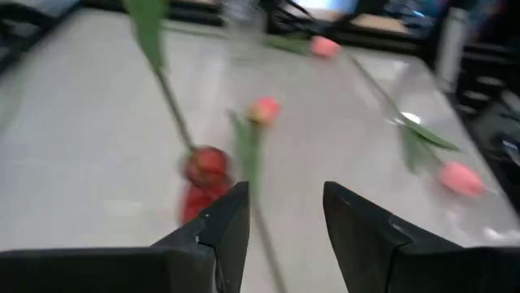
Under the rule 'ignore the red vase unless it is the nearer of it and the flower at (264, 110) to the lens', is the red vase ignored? no
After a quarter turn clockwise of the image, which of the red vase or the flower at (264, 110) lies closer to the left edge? the red vase
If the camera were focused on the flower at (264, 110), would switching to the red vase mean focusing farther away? no
